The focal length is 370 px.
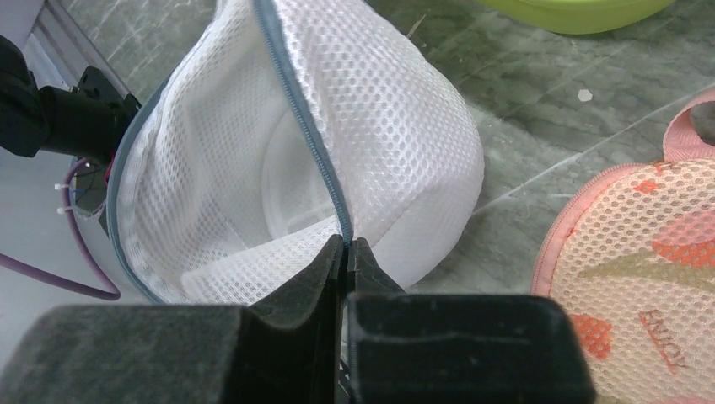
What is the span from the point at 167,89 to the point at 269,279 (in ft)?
0.345

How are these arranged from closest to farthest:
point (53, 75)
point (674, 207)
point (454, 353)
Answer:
point (454, 353) → point (674, 207) → point (53, 75)

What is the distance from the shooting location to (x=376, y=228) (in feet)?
0.468

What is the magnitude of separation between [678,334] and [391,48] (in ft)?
0.496

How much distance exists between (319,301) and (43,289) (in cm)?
52.1

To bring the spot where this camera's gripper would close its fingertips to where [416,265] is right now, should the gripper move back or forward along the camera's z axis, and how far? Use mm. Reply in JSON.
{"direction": "forward", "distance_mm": 40}

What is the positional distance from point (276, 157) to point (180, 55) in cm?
22.5

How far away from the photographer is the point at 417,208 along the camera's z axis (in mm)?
154

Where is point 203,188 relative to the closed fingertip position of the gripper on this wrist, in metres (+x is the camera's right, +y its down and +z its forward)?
(-0.079, -0.025, 0.043)

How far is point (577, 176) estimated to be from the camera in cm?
19.9

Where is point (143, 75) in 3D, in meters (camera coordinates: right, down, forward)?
(-0.240, -0.136, 0.394)

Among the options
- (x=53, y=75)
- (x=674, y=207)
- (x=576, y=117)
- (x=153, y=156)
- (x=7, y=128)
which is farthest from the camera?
(x=53, y=75)

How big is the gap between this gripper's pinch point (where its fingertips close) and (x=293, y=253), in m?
0.033

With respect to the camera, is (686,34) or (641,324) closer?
(641,324)

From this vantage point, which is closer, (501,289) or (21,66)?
(501,289)

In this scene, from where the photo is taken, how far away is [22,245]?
46.6 centimetres

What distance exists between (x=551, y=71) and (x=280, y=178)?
6.86 inches

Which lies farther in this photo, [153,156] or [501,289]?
[501,289]

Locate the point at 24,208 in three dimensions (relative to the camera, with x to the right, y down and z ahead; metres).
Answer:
(-0.444, 0.010, 0.474)

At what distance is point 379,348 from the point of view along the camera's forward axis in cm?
3.1

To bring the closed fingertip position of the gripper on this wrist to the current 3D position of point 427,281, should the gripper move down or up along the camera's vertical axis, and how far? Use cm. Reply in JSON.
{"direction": "down", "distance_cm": 3.2}

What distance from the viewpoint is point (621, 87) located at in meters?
0.193

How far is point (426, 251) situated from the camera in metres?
0.185

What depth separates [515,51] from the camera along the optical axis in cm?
22.0

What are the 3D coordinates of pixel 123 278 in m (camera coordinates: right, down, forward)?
(-0.244, 0.079, 0.367)

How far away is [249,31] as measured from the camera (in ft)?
0.585
